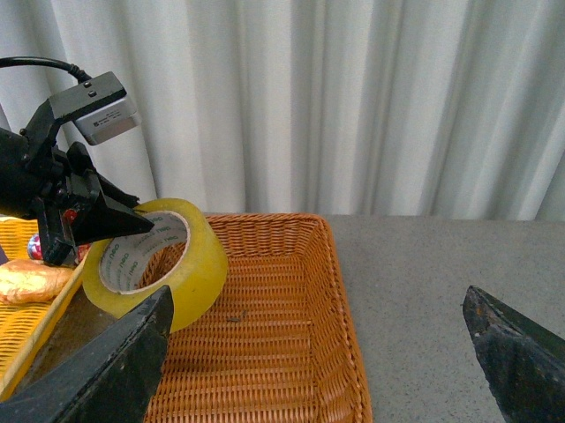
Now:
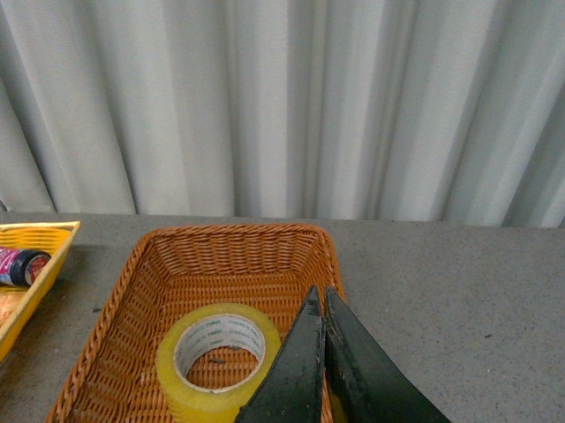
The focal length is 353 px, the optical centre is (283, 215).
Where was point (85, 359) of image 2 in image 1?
hidden
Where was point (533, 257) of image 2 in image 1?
[508, 244]
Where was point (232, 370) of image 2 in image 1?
[247, 328]
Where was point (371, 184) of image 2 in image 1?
[365, 183]
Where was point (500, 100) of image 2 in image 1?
[474, 107]
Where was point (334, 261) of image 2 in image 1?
[331, 242]
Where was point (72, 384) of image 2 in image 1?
hidden
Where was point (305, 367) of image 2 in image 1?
on the gripper
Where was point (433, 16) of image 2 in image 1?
[412, 38]
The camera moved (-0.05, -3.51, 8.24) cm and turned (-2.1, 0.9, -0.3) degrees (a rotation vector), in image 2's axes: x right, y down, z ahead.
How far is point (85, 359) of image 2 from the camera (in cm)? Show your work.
In image 1: hidden, so can't triangulate
Estimated depth ≈ 30.5 cm
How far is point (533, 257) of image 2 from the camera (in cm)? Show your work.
In image 1: (508, 244)
Lens distortion: small
Without the rotation = (508, 244) rotated by (2.1, -0.9, 0.3) degrees = (500, 232)
Disparity in x = 500 − 533 = -33 px
Pixels from centre = 500 − 283 = 217 px
Depth = (focal length × move right − pixels from centre × move ahead) ÷ disparity = (353 × (-0.05) − 217 × 8.24) ÷ (-33) = (-17.65 − 1788.08) ÷ (-33) = -1805.73 ÷ (-33) = 54.7 cm
